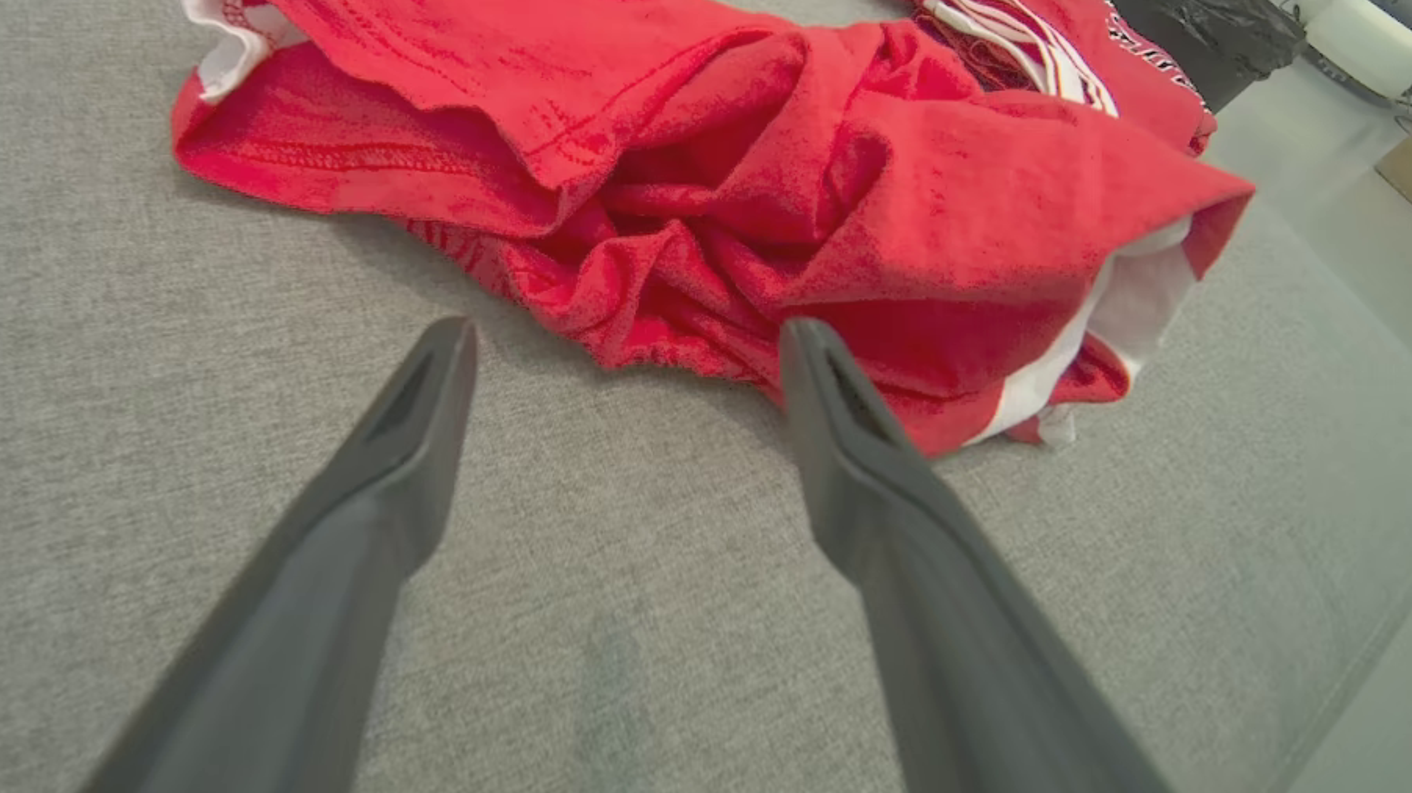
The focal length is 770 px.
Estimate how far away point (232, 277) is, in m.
0.176
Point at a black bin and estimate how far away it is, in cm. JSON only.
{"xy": [1226, 35], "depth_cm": 100.4}
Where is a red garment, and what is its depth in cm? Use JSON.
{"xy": [698, 168], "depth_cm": 18.8}
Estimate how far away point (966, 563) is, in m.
0.067
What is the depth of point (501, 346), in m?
0.189
